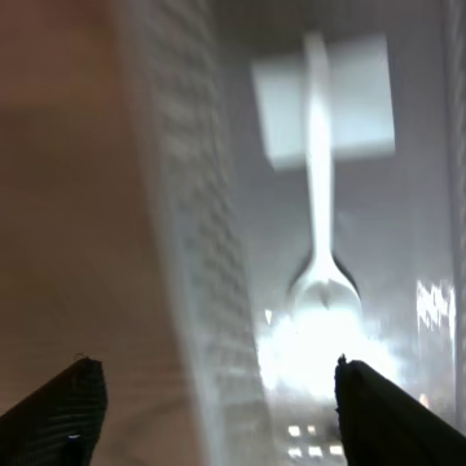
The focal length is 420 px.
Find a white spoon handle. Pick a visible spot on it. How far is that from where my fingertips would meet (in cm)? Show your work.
Where the fingertips would meet: pixel (212, 381), depth ≈ 9.5 cm
White spoon handle: pixel (320, 157), depth ≈ 20.6 cm
Ahead = object depth - fingertip depth = 20.6 - 9.5 = 11.1 cm
Right of the fingertips ≈ 5.2 cm
Down from the fingertips ≈ -7.1 cm
Distance = √(ahead² + right² + down²) = √(11.1² + 5.2² + (-7.1)²) = 14.2 cm
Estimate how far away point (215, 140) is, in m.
0.214
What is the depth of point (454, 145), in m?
0.194
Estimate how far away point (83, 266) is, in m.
0.244
